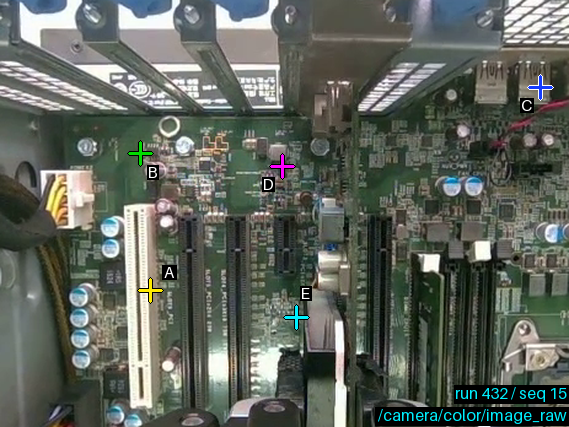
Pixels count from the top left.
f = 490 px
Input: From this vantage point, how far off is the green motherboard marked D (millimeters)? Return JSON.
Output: {"estimate_mm": 211}
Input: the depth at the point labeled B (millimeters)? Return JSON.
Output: {"estimate_mm": 211}
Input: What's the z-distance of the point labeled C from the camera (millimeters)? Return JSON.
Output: {"estimate_mm": 193}
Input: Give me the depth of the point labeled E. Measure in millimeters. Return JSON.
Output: {"estimate_mm": 215}
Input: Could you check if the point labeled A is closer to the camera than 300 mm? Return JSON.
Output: {"estimate": true}
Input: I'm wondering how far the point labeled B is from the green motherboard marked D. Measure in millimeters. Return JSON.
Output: {"estimate_mm": 61}
